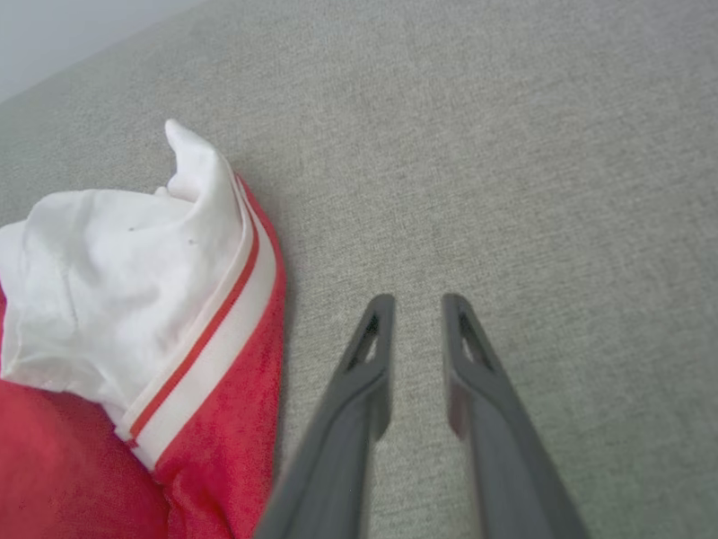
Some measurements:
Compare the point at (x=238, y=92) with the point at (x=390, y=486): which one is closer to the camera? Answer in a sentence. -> When the point at (x=238, y=92) and the point at (x=390, y=486) are compared by distance to the camera, the closer is the point at (x=390, y=486).
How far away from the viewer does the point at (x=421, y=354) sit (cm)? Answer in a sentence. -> The z-distance from the camera to the point at (x=421, y=354) is 15.4 centimetres.
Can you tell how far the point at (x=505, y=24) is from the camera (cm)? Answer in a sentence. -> In camera coordinates, the point at (x=505, y=24) has a depth of 21.0 centimetres.
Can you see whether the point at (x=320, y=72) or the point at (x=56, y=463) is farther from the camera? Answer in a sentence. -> When the point at (x=320, y=72) and the point at (x=56, y=463) are compared by camera distance, the farther is the point at (x=320, y=72).
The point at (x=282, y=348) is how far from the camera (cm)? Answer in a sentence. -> The camera is separated from the point at (x=282, y=348) by 17.4 centimetres.
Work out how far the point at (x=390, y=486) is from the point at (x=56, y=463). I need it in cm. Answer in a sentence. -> The vector from the point at (x=390, y=486) to the point at (x=56, y=463) has a length of 10.0 centimetres.
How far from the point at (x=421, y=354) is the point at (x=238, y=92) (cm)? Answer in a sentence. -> The direct distance between the point at (x=238, y=92) and the point at (x=421, y=354) works out to 18.7 centimetres.
